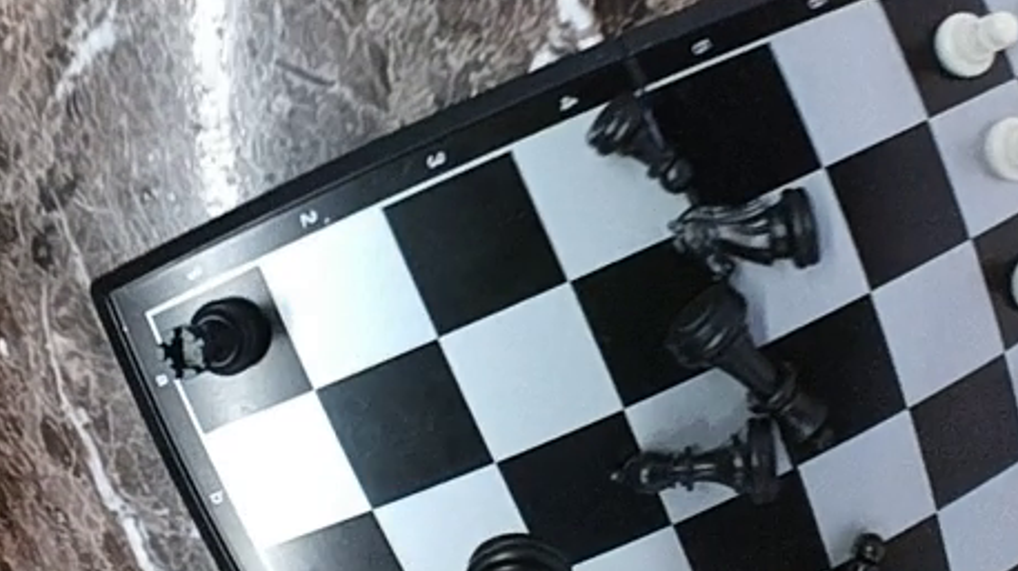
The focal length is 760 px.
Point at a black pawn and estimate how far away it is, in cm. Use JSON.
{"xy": [623, 132], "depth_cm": 15.1}
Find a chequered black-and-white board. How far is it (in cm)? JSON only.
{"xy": [474, 294], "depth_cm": 16.8}
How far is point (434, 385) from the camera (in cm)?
16.8
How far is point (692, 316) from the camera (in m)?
0.15
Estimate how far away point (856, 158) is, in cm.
16.5
